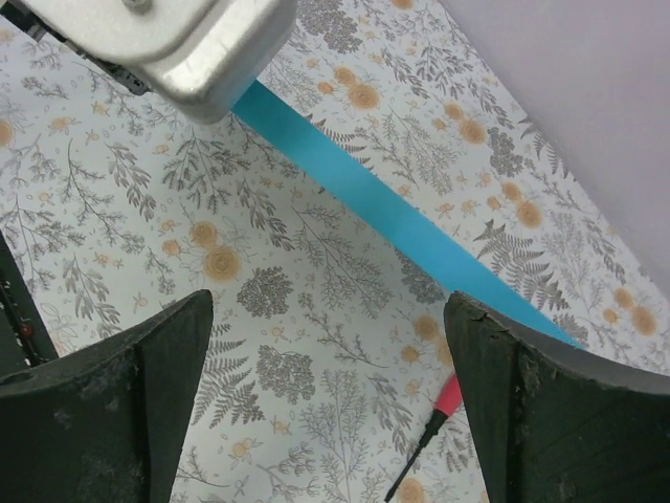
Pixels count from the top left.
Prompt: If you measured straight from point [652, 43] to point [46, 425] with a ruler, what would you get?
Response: 0.661 m.

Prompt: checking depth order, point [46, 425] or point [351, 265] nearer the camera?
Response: Point [46, 425].

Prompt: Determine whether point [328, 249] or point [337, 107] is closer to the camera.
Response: Point [328, 249].

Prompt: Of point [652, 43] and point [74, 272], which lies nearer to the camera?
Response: Point [74, 272].

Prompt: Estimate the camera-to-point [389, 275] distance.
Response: 0.502 m.

